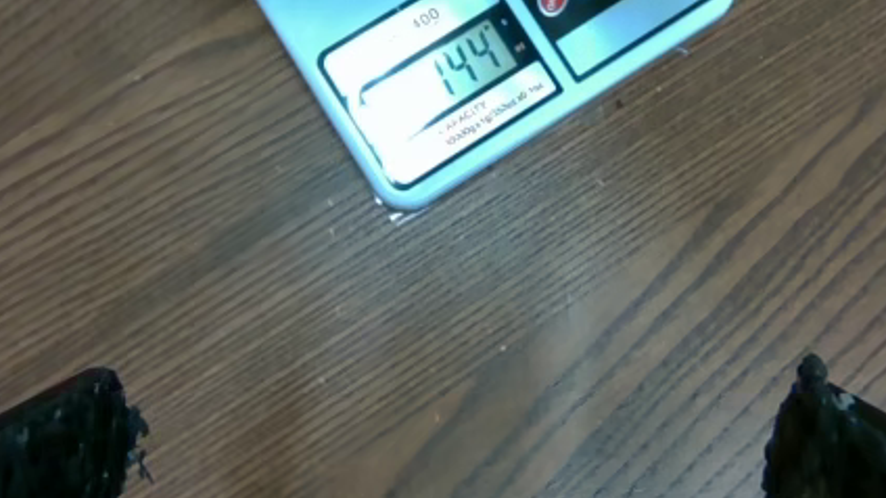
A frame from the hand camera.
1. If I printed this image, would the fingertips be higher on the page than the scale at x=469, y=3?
no
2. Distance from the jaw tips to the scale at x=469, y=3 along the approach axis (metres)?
0.169
